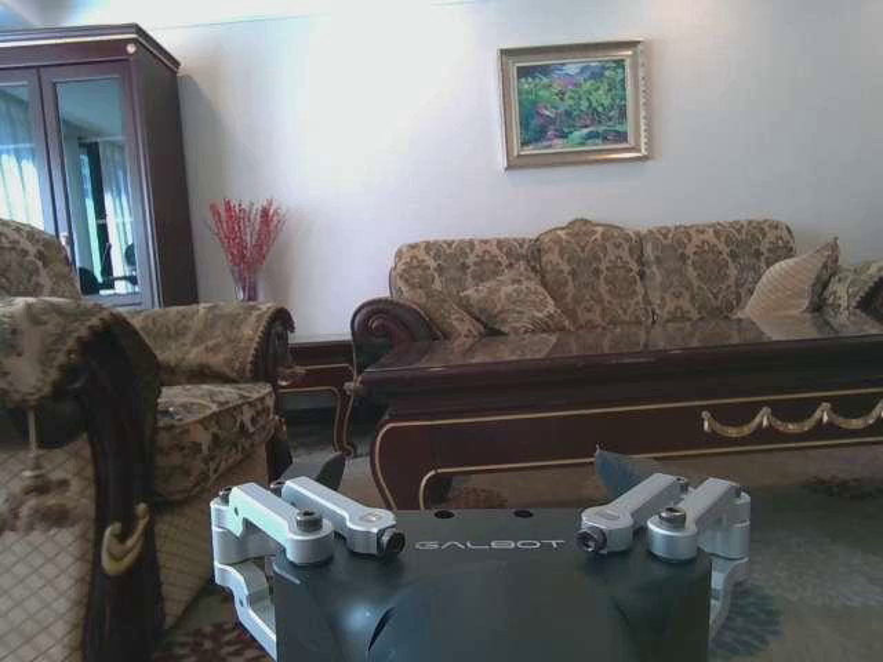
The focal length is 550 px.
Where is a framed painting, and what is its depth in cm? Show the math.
Pixel: (573, 104)
Endpoints: (501, 108), (648, 99)
Apparent span = √((648 − 501)² + (108 − 99)²) = 147 px
Real span ≈ 80.6 cm
Distance from the camera = focal length × real span ÷ apparent span = 550 × 80.6 ÷ 147 = 301.6 cm
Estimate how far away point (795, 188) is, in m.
2.978
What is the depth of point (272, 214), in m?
2.984
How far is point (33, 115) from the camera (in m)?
2.602
